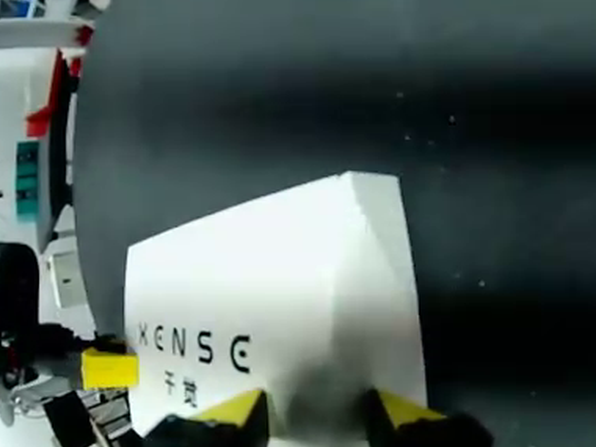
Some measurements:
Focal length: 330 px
### At what distance from the camera does the point at (x=50, y=121) appear? Tell me briefly.
Looks like 98.0 cm.

### Which is at a greater distance from the camera, the point at (x=110, y=272) or the point at (x=519, y=116)? Answer in a sentence.
The point at (x=110, y=272) is the farther one.

### Are the camera and the point at (x=337, y=58) separated by more than 8 cm?
Yes

### Of the two, the point at (x=174, y=2) and the point at (x=54, y=210), which one is farther back? Answer in a sentence.
I think the point at (x=54, y=210).

### is the point at (x=491, y=281) further away than 9 cm from cam
Yes

